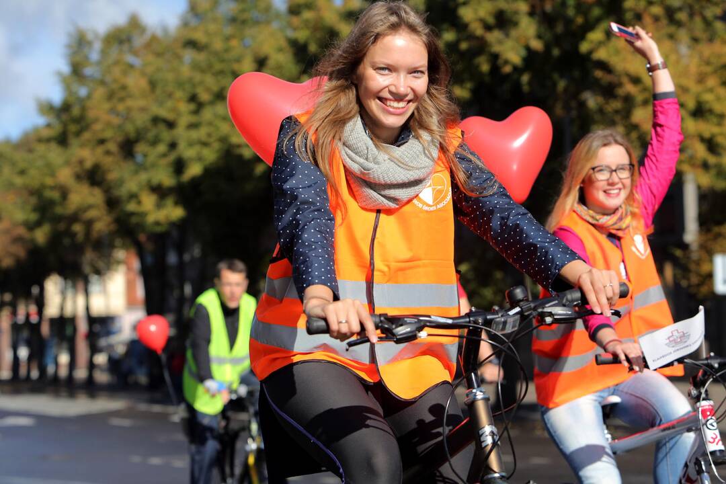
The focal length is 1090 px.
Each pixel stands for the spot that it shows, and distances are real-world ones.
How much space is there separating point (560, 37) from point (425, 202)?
14930 mm

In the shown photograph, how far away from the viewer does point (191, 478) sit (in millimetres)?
7746

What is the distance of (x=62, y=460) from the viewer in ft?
44.3

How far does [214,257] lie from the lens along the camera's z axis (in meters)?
31.1

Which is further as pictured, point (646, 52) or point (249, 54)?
point (249, 54)

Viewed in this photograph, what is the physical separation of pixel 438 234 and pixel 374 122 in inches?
15.8

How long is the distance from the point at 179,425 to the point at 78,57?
16.4 m

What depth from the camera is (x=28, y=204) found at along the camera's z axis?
35781 millimetres

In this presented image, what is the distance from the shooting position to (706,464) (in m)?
3.79

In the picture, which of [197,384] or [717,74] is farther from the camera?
[717,74]

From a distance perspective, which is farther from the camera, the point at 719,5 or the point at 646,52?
the point at 719,5

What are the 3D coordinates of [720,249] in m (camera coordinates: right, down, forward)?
(6.94, 0.14, 21.12)

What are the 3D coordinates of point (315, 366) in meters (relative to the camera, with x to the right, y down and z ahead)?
(-0.13, 0.34, 2.99)

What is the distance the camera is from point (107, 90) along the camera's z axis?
31.4 m

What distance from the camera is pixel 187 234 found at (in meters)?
34.2

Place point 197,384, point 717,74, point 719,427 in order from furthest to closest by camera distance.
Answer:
point 717,74
point 197,384
point 719,427

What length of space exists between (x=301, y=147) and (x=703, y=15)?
1572 cm

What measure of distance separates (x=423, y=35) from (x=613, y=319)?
1726 millimetres

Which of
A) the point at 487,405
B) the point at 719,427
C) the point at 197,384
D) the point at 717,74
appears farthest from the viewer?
the point at 717,74

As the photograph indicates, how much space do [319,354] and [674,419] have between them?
1.72 meters

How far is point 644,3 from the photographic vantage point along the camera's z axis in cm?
1667

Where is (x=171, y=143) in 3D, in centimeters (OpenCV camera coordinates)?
(-487, -251, 2769)

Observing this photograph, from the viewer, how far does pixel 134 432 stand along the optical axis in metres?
18.6
